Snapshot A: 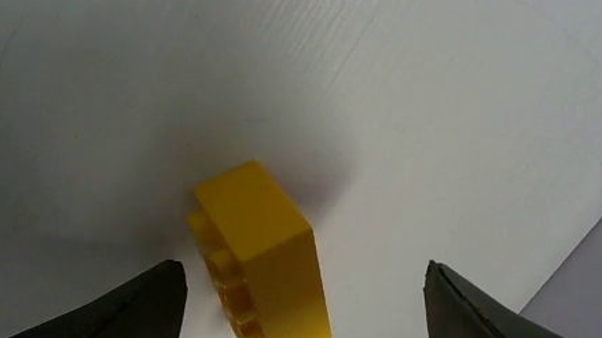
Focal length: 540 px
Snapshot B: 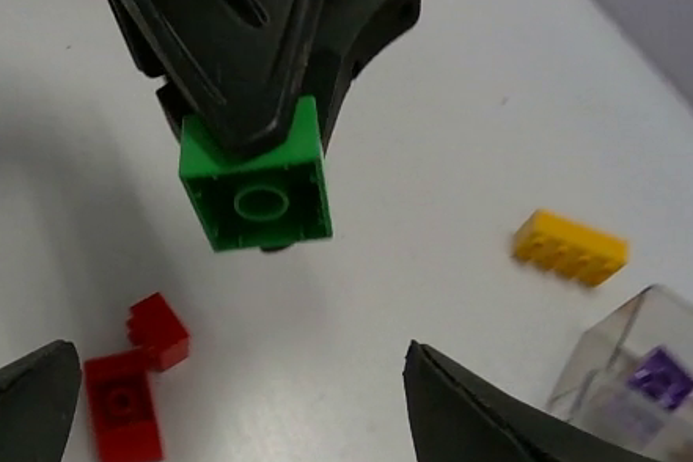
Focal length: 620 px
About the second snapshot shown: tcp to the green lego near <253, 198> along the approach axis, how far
Still 3.3 centimetres.
